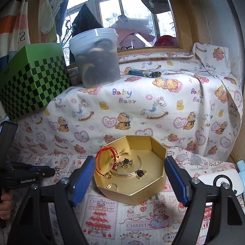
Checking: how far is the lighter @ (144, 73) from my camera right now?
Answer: 7.5 inches
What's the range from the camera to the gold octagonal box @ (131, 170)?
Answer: 7.6 inches
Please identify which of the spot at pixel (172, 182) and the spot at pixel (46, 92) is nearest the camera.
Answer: The spot at pixel (172, 182)
